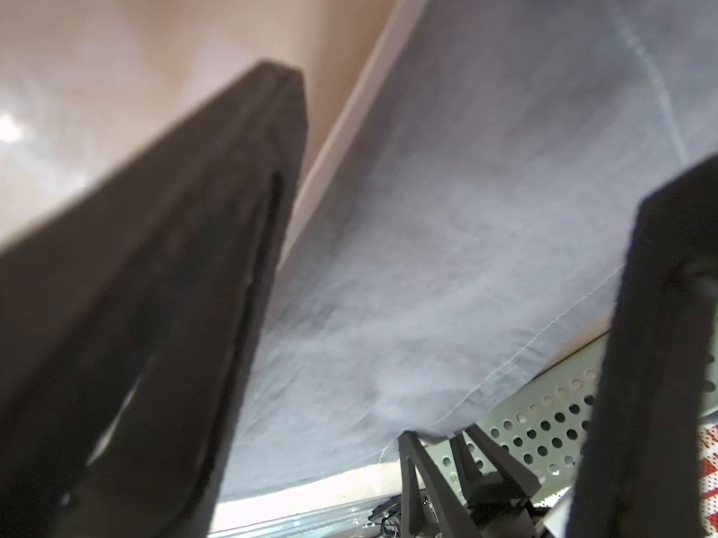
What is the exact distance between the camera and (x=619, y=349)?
0.071m

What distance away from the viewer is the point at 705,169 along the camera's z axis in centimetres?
7.1

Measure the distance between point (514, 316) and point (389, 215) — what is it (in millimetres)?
98

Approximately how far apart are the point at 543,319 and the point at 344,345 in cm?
11.4

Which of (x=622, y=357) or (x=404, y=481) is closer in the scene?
(x=622, y=357)

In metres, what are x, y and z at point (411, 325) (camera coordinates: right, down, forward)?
(0.023, 0.024, 0.153)

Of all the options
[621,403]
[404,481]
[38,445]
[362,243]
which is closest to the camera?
[38,445]

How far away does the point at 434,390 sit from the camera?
0.657ft

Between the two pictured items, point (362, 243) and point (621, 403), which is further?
point (362, 243)

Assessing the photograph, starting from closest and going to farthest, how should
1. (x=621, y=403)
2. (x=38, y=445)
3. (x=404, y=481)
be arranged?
1. (x=38, y=445)
2. (x=621, y=403)
3. (x=404, y=481)

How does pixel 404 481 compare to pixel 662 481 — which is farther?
pixel 404 481

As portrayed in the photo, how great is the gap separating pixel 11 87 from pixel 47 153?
0.62 inches

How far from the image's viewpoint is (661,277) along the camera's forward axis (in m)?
0.069

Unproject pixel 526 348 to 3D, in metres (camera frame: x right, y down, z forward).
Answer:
(0.101, 0.045, 0.210)

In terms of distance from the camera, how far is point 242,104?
7.4 cm

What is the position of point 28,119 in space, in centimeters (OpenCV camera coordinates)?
(-8.8, -3.7, 8.4)

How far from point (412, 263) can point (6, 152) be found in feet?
0.412

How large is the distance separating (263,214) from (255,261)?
1.1 cm

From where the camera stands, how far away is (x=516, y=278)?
149 millimetres

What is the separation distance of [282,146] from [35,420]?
66mm

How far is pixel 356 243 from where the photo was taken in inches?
4.75

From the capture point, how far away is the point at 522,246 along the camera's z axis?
0.450 ft

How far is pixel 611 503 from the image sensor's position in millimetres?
59
